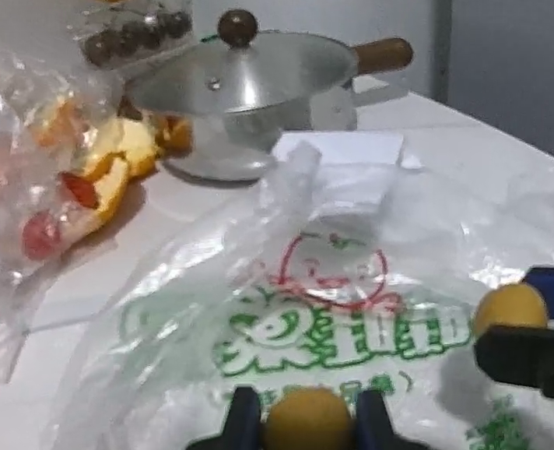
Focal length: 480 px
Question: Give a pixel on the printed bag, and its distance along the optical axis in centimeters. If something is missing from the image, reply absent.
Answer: (347, 327), 22.2cm

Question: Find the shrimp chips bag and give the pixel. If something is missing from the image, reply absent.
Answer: absent

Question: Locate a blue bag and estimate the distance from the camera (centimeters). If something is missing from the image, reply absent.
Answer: absent

